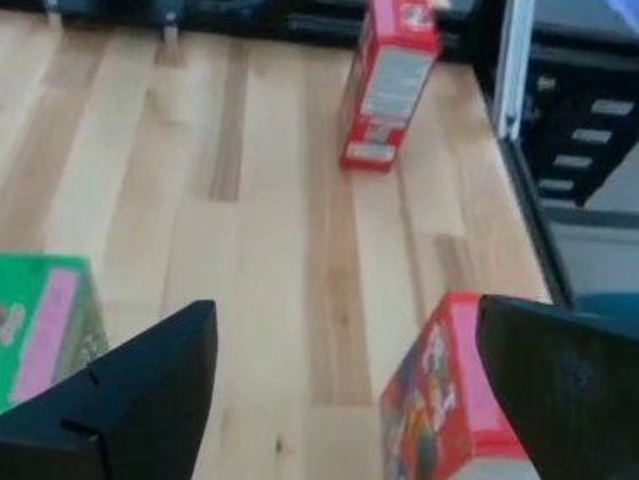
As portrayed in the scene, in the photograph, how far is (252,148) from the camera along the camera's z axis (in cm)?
45.3

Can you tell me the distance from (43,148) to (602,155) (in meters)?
0.637

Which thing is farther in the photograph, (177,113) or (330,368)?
(177,113)

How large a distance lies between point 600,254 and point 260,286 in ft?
5.596

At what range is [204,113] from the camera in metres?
0.469

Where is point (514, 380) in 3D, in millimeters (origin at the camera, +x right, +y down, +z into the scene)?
(33, 24, 95)

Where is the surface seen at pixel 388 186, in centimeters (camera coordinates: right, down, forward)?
(5.6, -4.4, 45.5)

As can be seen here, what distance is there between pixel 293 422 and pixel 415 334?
0.342 feet

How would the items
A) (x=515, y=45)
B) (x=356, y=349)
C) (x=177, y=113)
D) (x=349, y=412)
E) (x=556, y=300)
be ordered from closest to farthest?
(x=349, y=412) → (x=356, y=349) → (x=556, y=300) → (x=177, y=113) → (x=515, y=45)

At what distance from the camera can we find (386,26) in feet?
1.222

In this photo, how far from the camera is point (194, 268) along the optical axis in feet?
1.219

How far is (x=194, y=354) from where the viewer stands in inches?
3.52

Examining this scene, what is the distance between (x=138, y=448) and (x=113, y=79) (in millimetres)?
468

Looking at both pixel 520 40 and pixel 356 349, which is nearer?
pixel 356 349

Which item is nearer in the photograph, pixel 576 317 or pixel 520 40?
pixel 576 317

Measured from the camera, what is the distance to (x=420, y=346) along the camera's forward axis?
273mm

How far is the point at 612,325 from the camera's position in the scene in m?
0.083

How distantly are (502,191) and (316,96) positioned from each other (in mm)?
187

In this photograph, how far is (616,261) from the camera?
1787 mm

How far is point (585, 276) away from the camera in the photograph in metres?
1.719

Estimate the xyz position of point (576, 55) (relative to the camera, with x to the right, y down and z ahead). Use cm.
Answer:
(28.2, -20.3, 60.9)

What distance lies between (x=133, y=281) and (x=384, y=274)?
17.4cm

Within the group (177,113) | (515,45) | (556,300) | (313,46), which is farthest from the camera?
(313,46)
